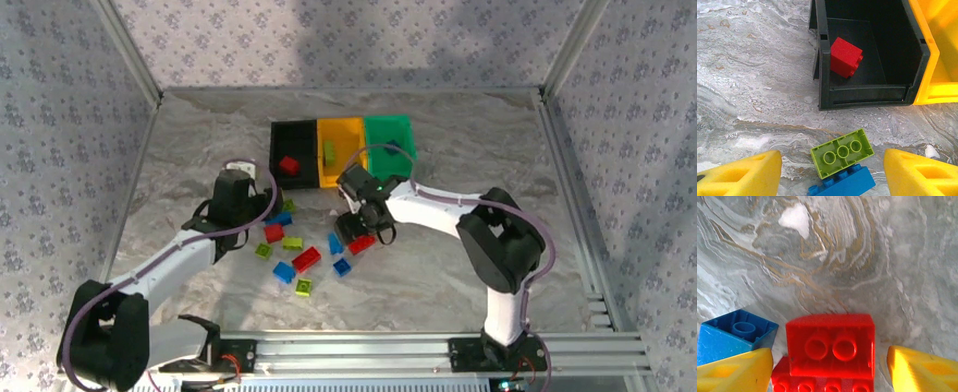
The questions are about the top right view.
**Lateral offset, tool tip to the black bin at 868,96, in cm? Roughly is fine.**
4 cm right

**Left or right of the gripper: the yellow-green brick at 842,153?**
Right

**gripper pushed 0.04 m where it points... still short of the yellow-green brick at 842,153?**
Yes

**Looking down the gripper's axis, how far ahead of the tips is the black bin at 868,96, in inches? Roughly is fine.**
About 4 in

